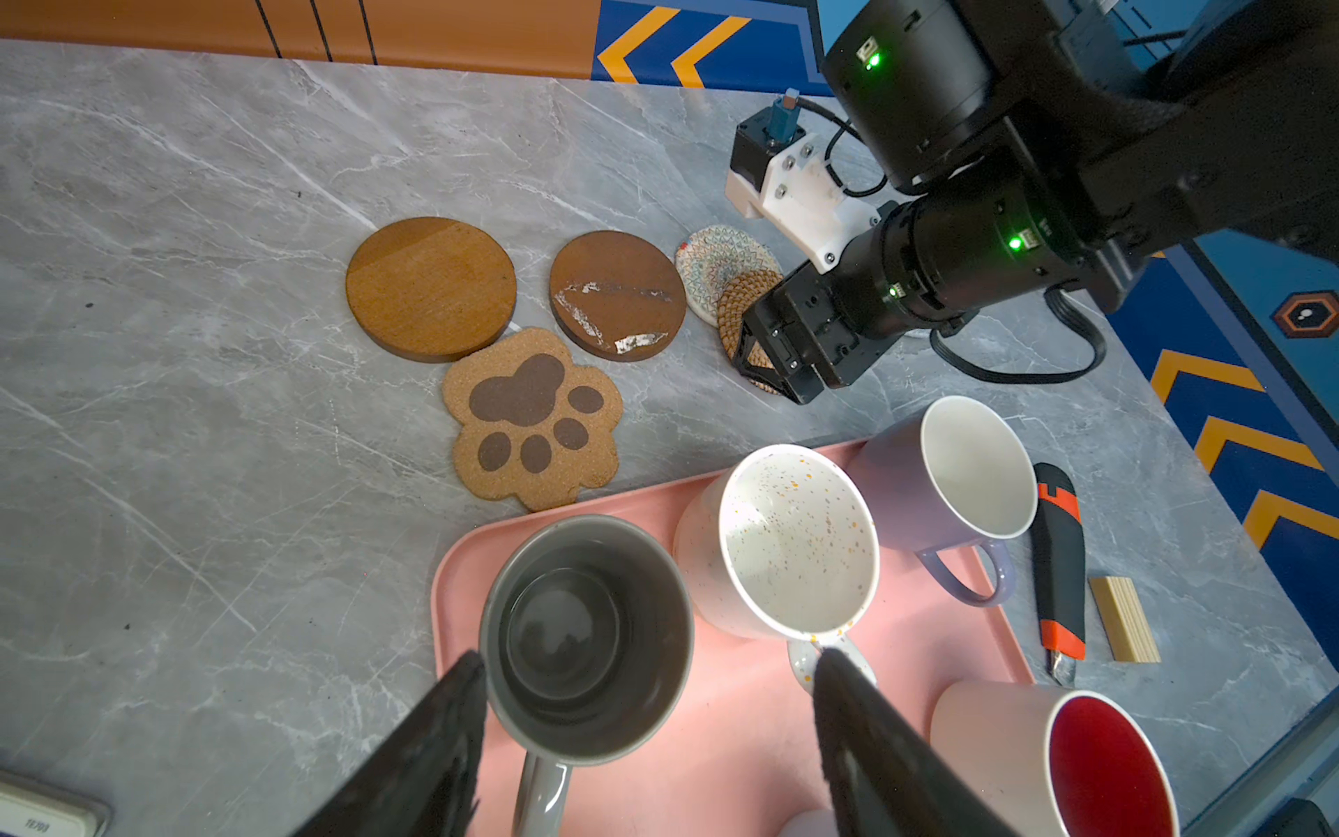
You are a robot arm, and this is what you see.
Depth to the glossy brown disc at <616, 293>, please. Answer in cm. Digits only.
36.7

Depth to the plain brown disc at <431, 287>, please. Answer in cm. Digits only.
32.8

Depth to the speckled cup at <797, 539>, please. Answer in cm. Digits only.
30.6

Depth to the grey cup at <586, 630>, please. Answer in cm. Digits only.
27.5

Depth to the paw coaster, please. Answer in cm. Digits only.
31.7

